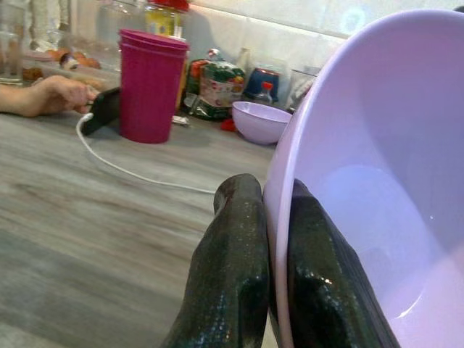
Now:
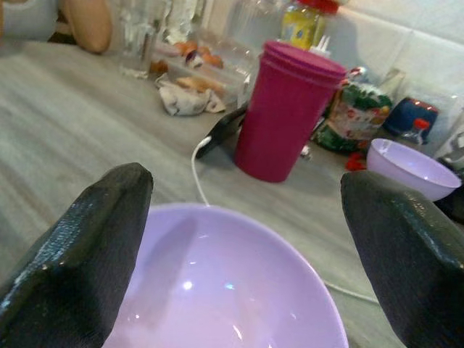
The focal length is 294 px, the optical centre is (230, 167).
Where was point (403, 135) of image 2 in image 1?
[257, 96]
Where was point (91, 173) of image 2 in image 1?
out of view
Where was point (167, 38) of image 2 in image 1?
[37, 49]
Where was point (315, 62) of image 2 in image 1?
[163, 40]
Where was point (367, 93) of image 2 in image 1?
[222, 67]
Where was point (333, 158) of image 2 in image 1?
[210, 124]
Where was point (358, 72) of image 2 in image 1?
[212, 52]
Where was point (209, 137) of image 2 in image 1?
[91, 113]
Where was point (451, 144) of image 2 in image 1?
[291, 97]
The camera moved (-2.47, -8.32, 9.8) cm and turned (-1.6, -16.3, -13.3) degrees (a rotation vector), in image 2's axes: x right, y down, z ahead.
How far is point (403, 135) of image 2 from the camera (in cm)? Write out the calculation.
In image 1: (257, 96)
Lens distortion: small
Corrected for the turn = (257, 96) rotated by (1.6, 16.3, 13.3) degrees = (365, 100)
Parallax in x = 365 - 403 = -38 px
Pixels from centre = 365 - 230 = 135 px
Depth = (focal length * move right - pixels from centre * move ahead) / parallax = (294 * (-2.47) - 135 * 9.8) / (-38) = (-726.18 - 1323) / (-38) = -2049.18 / (-38) = 53.9 cm
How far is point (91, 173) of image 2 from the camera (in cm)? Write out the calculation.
In image 1: out of view, so can't triangulate
Depth: about 29.9 cm
